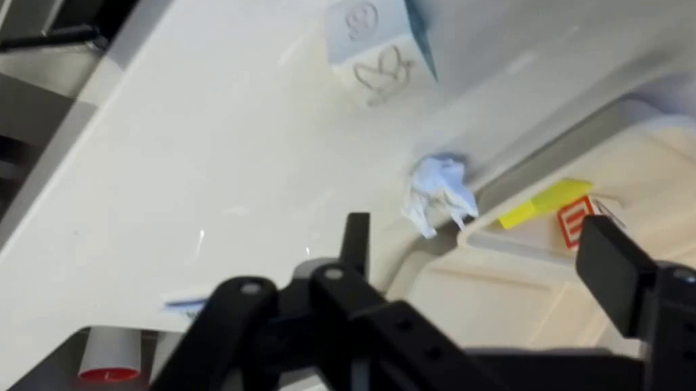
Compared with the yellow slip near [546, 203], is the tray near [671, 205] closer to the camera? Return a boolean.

false

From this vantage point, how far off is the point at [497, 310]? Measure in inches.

From the lens, the point at [497, 310] is about 17.3 inches away.

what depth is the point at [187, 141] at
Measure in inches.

The z-distance from the camera to the point at [187, 141] is 9.4 inches.

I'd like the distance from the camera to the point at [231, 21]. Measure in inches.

The scene depth at the point at [231, 21] is 7.2 inches.

